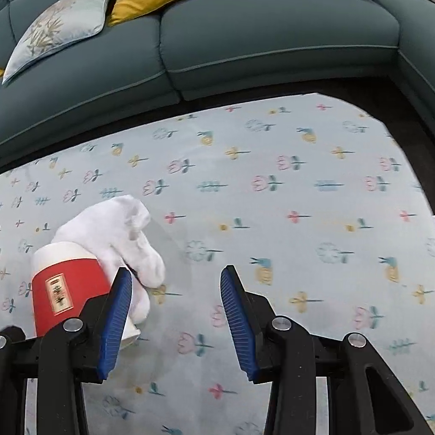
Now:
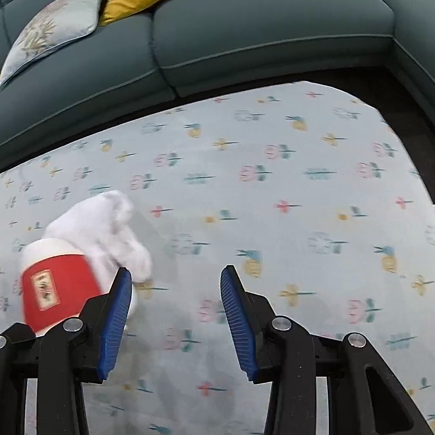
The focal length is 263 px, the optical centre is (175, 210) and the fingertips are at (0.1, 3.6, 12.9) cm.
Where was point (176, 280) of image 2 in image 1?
[189, 285]
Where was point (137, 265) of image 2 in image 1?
[150, 271]
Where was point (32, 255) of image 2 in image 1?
[44, 258]
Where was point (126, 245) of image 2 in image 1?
[140, 251]
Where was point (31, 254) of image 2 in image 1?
[43, 257]
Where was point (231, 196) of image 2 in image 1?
[243, 205]
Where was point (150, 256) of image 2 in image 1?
[163, 262]
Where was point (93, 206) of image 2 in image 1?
[105, 210]
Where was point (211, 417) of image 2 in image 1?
[222, 419]
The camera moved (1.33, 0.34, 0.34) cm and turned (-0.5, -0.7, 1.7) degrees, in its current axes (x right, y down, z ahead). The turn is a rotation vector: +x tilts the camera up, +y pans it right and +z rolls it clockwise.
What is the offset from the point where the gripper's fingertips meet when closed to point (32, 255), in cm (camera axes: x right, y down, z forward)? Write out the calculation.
Match in image 1: (44, 258)
Lens distortion: too large to triangulate
Depth ≈ 16.4 cm
Right of the camera ≈ -10.1 cm
Down from the camera ≈ 3.2 cm
Offset = (right, down, depth) - fingertips = (-10.1, 3.2, 16.4) - (0.1, 3.6, 12.9) = (-10.2, -0.4, 3.5) cm
Is that point where the fingertips would close? no
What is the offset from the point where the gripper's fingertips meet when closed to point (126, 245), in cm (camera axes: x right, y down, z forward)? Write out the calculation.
Match in image 1: (140, 251)
Lens distortion: small
With the camera's turn undone = (140, 251) rotated by (0.5, 0.7, -1.7) degrees = (145, 250)
Shift in x = 145 - 126 = 19 px
Pixels from centre = 145 - 175 = -30 px
Depth = (focal length * move right - pixels from centre * move ahead) / shift = (263 * 1.33 - (-30) * 0.34) / 19 = (349.79 - (-10.2)) / 19 = 359.99 / 19 = 18.9 cm
Right of the camera = (x - centre x) * depth / focal length = (126 - 175) * 18.9 / 263 = -3.5 cm
Down from the camera = (y - centre y) * depth / focal length = (245 - 210) * 18.9 / 263 = 2.5 cm
Offset = (right, down, depth) - fingertips = (-3.5, 2.5, 18.9) - (0.1, 3.6, 12.9) = (-3.6, -1.1, 6.0) cm
Is that point where the fingertips would close? no
